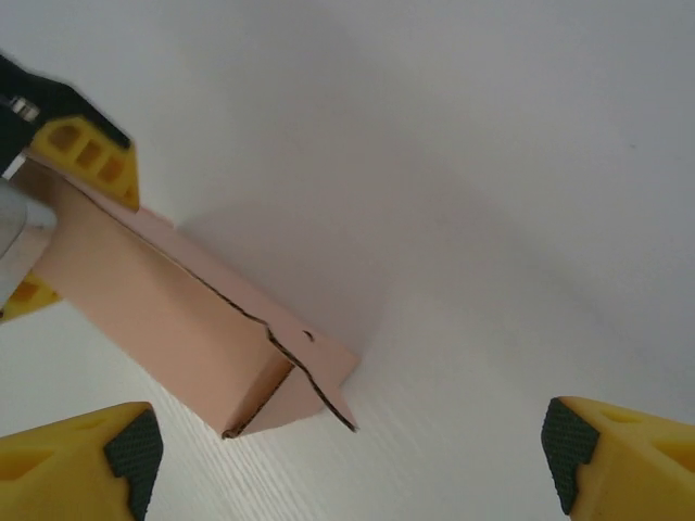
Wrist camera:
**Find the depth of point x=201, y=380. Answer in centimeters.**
14.1

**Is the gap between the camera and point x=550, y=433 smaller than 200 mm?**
Yes.

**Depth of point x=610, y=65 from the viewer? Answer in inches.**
9.4

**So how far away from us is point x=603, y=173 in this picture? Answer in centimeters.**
22.6

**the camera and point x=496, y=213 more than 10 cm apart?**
Yes.

